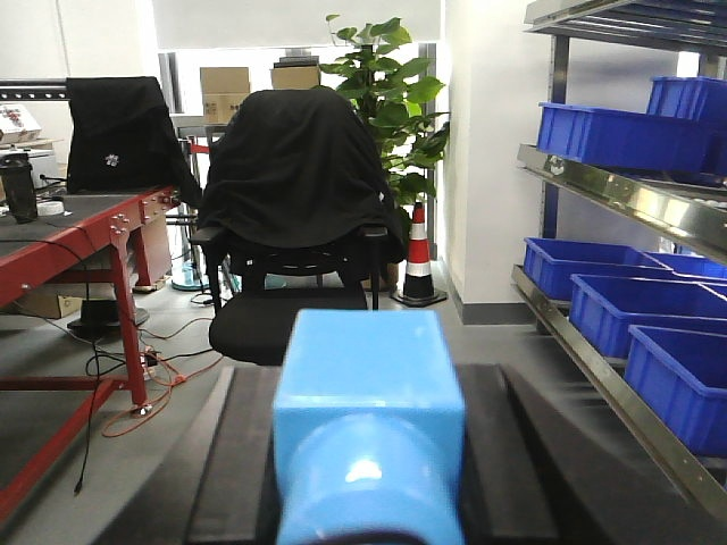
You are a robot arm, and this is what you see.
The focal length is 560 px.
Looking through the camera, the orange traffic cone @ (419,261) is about 9.2 feet away.
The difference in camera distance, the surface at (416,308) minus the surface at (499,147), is 1.6 feet.
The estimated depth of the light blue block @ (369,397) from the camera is 0.3 feet.
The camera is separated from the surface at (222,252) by 6.2 feet.
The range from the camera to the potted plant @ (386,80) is 9.0 feet.
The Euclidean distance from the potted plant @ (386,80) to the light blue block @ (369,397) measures 9.2 feet.
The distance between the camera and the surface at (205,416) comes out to 0.3 feet.
